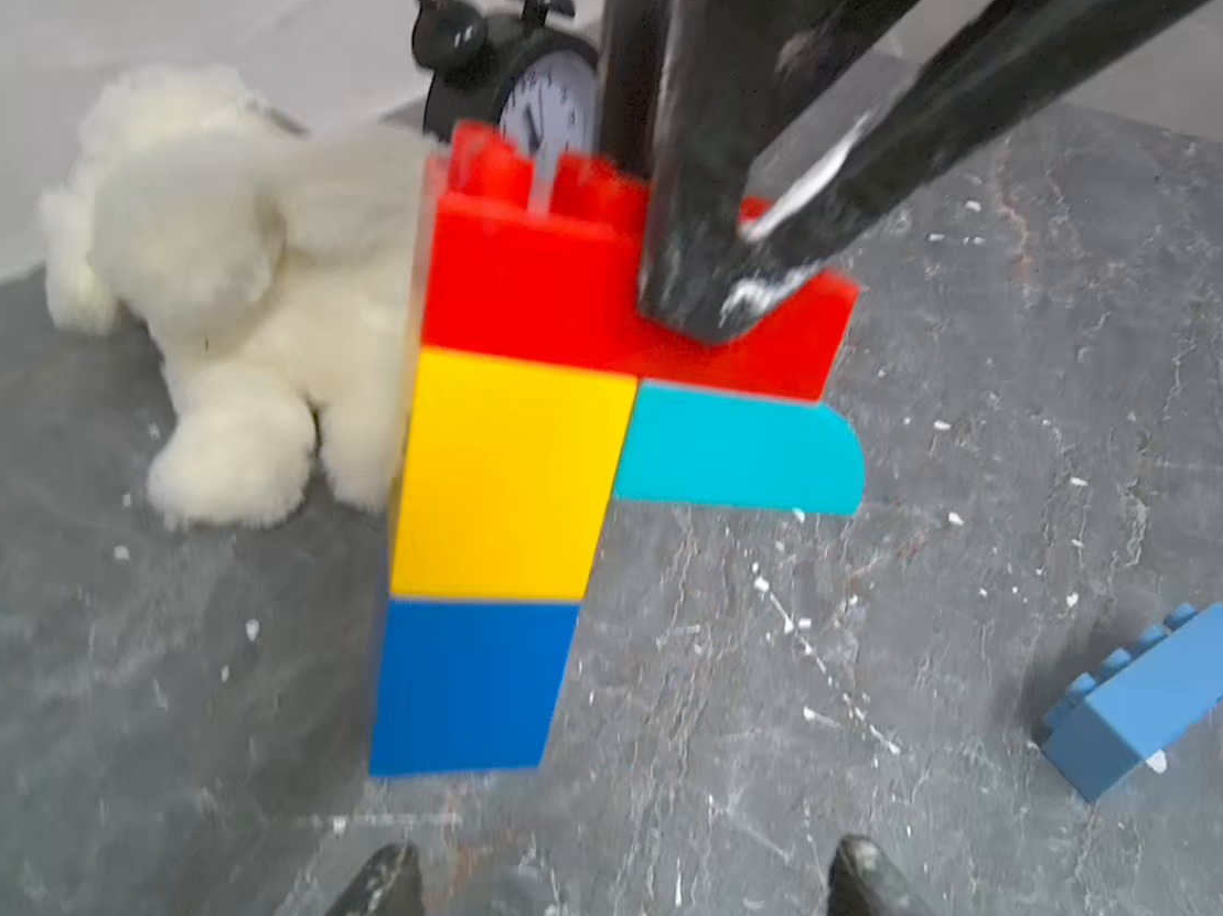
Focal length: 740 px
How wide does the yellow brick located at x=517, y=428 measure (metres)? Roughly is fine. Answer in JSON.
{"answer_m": 0.03}

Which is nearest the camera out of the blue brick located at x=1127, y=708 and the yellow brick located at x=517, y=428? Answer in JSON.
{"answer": "yellow brick"}

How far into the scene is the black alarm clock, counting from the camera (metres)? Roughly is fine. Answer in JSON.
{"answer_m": 0.34}

